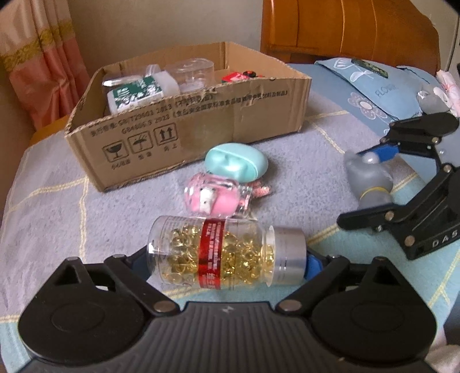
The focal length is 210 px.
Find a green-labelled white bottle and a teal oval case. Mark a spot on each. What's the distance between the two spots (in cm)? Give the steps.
Green-labelled white bottle: at (138, 91), depth: about 19.8 cm
Teal oval case: at (236, 166), depth: about 16.6 cm
Difference in the image plane: about 13.7 cm
Depth difference = 19.8 - 16.6 = 3.2 cm
Distance = sqrt(difference in the image plane^2 + depth difference^2) = sqrt(13.7^2 + 3.2^2) = 14.1 cm
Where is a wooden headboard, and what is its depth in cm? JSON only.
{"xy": [345, 25], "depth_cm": 61.1}
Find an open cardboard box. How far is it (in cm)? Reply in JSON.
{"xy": [201, 123], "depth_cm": 17.0}
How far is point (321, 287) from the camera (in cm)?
6.5
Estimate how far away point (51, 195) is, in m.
0.173
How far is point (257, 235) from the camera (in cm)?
11.0
